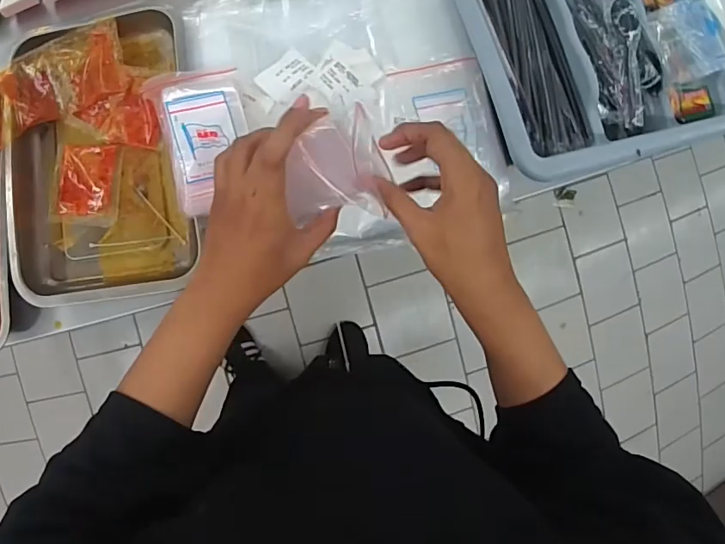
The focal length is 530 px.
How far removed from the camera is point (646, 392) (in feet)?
4.887

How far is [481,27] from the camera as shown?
479mm

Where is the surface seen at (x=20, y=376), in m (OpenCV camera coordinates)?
(-0.970, 0.327, 1.281)

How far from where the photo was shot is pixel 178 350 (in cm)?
36.1

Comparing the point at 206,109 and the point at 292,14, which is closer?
the point at 206,109

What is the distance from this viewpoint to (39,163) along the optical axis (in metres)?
0.494

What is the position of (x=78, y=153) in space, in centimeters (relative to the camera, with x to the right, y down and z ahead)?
(-30.5, -12.7, 50.5)

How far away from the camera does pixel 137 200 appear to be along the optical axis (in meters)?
0.518

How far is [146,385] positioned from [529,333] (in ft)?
0.915

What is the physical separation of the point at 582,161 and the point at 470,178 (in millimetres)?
213

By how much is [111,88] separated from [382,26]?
0.308 meters

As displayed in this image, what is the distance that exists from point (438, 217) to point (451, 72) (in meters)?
0.244

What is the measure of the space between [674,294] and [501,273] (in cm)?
148.1

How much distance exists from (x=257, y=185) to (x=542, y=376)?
0.250 metres

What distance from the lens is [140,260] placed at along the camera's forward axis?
516mm

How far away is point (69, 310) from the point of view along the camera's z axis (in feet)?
1.653

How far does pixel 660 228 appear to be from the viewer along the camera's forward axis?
5.007ft

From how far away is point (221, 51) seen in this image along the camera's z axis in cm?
50.5

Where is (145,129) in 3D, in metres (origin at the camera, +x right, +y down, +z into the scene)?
(-0.229, -0.151, 0.516)
